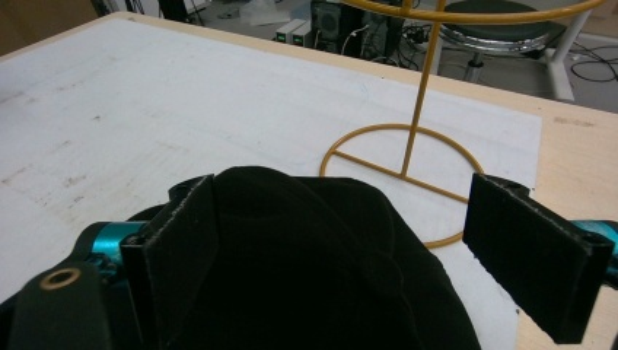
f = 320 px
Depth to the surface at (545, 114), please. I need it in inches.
roughly 14.6 in
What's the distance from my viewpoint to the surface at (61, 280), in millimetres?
roughly 56 mm
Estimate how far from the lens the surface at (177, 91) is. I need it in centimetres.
roughly 44.2 cm
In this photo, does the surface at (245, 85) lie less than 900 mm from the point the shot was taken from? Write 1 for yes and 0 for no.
1
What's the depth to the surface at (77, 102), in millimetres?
roughly 435 mm
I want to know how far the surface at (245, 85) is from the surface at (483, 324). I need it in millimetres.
roughly 383 mm
